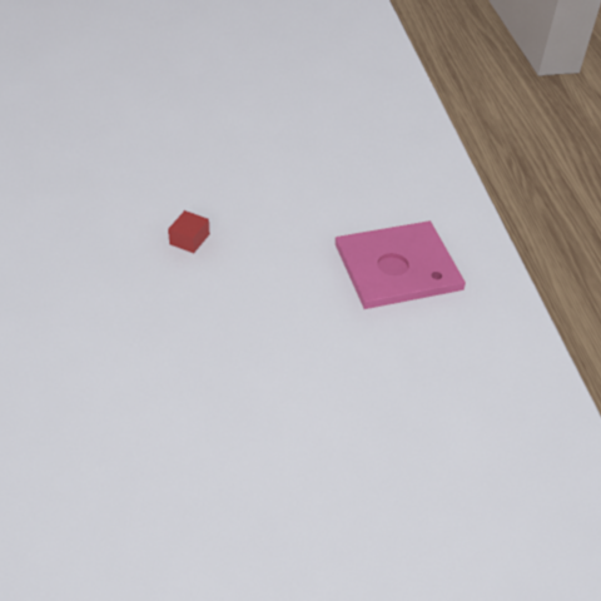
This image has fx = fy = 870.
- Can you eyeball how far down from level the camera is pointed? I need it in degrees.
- 47 degrees
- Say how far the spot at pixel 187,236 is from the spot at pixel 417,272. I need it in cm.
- 18 centimeters
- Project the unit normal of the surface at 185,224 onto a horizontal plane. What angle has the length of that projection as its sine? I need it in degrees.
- 0 degrees
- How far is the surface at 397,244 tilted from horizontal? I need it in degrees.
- 0 degrees
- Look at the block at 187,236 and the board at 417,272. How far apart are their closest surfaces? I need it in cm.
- 10 centimeters
